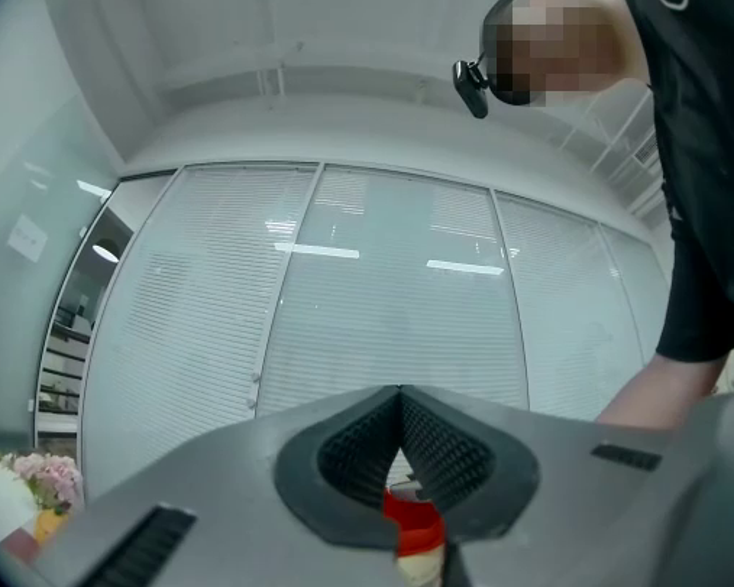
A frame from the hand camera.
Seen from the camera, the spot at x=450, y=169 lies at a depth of one hundred eleven centimetres.
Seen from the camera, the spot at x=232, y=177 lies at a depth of one hundred nine centimetres.
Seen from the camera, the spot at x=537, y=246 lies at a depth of ninety-seven centimetres.
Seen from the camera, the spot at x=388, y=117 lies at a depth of one hundred twenty-seven centimetres.
